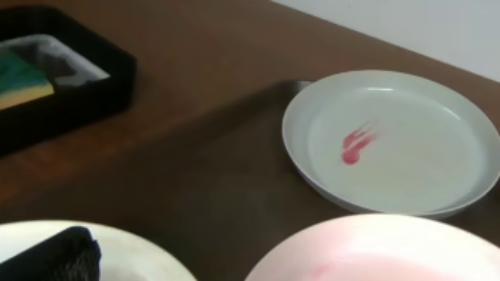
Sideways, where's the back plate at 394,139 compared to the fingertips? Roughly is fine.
6 cm to the right

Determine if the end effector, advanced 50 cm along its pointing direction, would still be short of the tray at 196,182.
No

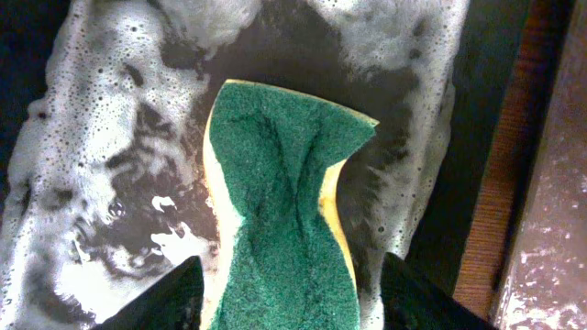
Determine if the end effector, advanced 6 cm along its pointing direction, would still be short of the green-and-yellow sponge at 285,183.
No

